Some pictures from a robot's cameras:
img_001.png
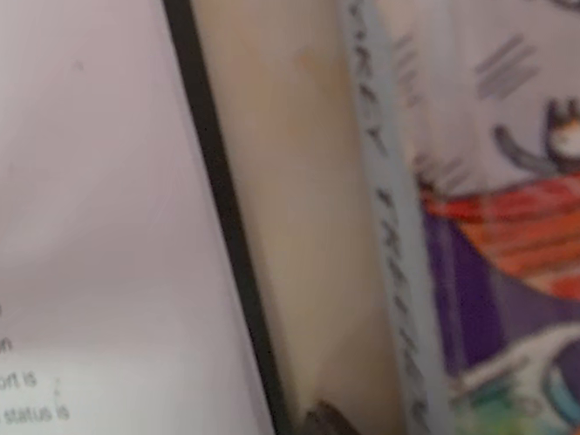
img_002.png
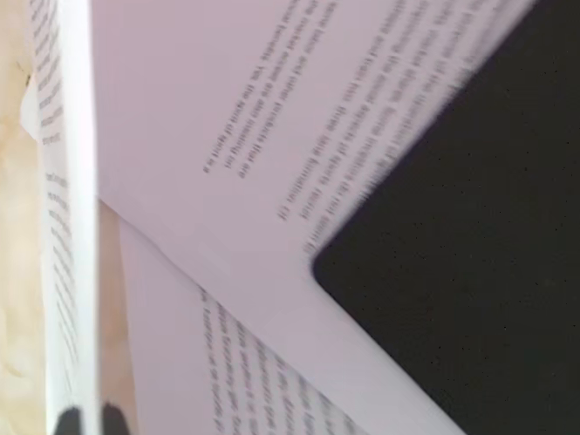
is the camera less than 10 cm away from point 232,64 No
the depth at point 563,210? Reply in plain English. Seen from the camera, point 563,210 lies at a depth of 18.9 cm.
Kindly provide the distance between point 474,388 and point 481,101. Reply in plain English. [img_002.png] distance from point 474,388 to point 481,101 is roughly 7.4 cm
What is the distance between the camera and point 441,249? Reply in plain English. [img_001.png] The distance between the lens and point 441,249 is 8.2 cm.
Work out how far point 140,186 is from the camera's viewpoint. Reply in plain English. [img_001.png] From where the picture was taken, point 140,186 is about 9.4 cm away.
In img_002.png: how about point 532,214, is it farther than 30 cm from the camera No
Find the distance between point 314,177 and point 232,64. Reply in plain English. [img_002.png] The 3D distance between point 314,177 and point 232,64 comes to 4.9 cm.
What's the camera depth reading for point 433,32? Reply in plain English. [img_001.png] The distance from the camera to point 433,32 is 7.4 cm.
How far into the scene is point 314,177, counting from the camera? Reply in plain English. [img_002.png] Point 314,177 sits 21.1 cm from the camera.
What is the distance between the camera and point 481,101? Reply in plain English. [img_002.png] Point 481,101 has a depth from the camera of 19.4 cm.
